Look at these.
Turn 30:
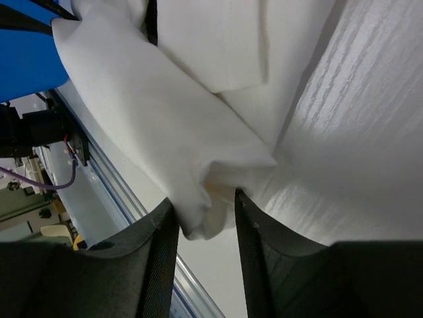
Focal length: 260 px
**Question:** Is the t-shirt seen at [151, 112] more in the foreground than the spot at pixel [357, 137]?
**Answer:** nope

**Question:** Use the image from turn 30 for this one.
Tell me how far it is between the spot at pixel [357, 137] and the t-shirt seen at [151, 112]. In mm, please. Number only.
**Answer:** 100

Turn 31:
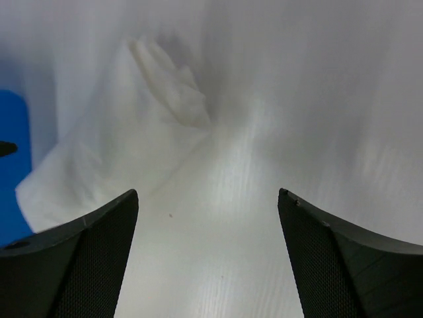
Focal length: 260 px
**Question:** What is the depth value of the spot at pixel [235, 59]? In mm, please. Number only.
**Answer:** 218

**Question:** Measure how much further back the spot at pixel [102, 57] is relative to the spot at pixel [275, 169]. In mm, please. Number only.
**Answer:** 61

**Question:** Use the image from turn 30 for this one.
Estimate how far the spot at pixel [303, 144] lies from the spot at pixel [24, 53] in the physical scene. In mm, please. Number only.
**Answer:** 382

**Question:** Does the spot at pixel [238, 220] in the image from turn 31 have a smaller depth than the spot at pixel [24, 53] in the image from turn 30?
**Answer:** yep

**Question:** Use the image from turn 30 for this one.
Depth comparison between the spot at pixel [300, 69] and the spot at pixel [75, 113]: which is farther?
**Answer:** spot at pixel [75, 113]

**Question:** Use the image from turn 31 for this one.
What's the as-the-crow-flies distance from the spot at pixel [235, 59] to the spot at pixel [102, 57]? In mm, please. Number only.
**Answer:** 156

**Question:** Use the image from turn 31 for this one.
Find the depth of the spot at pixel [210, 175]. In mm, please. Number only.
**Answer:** 251

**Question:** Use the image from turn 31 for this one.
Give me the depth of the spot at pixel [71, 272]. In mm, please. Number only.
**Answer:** 78

